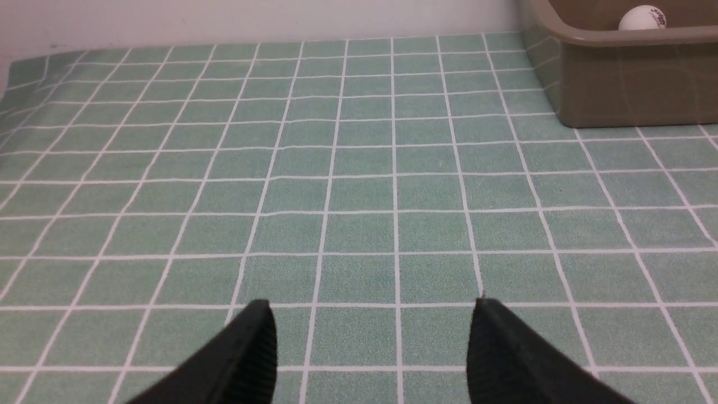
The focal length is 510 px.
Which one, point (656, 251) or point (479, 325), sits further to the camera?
point (656, 251)

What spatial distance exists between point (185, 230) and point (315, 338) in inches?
4.88

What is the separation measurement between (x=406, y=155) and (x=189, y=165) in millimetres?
165

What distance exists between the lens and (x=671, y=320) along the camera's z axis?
0.880 feet

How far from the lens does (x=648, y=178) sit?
1.157 ft

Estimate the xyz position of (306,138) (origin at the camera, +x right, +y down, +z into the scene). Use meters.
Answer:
(-0.043, -0.056, 0.405)

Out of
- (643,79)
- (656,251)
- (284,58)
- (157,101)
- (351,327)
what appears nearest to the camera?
(351,327)

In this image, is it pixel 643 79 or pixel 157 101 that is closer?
pixel 643 79

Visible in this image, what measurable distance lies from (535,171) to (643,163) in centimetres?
7.7

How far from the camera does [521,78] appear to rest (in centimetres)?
46.1

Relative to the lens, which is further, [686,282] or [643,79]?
[643,79]

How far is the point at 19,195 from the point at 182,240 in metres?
0.140

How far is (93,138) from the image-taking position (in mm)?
417

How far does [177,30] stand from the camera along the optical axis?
53.9 cm

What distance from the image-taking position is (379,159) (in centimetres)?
38.0

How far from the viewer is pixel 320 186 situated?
360mm

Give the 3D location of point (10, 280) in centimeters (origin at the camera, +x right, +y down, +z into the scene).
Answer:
(-21.2, 4.4, 30.7)

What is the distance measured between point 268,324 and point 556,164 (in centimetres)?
31.1

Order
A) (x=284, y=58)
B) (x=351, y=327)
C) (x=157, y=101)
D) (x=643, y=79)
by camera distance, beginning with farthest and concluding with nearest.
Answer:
(x=284, y=58), (x=157, y=101), (x=643, y=79), (x=351, y=327)

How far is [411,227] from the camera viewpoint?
1.068 feet

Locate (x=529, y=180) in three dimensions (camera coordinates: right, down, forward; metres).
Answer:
(0.118, -0.019, 0.355)

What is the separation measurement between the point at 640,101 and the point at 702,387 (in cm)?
21.6

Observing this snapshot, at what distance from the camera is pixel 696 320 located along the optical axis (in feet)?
0.880
